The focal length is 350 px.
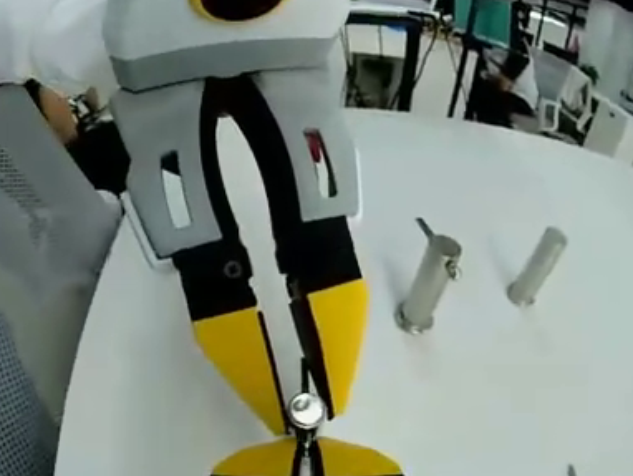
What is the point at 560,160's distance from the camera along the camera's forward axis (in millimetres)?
525

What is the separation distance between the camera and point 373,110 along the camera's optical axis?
54.2 centimetres

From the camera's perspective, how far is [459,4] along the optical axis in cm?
144.6

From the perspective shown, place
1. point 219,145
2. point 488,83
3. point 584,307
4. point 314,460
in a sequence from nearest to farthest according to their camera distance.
point 314,460 < point 584,307 < point 219,145 < point 488,83

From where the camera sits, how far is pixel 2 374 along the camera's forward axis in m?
0.13

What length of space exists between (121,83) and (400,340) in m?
0.20

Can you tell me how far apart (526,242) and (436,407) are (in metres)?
0.21

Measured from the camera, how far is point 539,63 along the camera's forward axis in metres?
2.09

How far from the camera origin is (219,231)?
0.10 meters

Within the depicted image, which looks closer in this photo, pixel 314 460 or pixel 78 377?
pixel 314 460

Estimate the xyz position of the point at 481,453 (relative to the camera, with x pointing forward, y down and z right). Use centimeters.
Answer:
(15.1, 11.4, 9.4)

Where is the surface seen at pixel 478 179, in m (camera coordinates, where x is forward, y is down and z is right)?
(0.393, -0.075, 0.196)

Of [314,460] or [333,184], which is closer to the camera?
[314,460]

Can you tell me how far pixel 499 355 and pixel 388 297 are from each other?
3.47 inches

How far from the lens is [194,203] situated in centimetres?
10.4

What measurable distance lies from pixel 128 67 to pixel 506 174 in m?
0.45

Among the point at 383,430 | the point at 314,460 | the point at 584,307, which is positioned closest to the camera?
the point at 314,460

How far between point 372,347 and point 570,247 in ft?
0.90

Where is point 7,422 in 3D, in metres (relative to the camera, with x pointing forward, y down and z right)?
(0.120, 0.099, -0.177)

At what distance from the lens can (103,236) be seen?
10.24 inches

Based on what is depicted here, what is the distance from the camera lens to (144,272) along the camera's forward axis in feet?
0.77

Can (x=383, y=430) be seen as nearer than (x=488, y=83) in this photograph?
Yes

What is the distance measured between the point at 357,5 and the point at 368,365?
0.58m
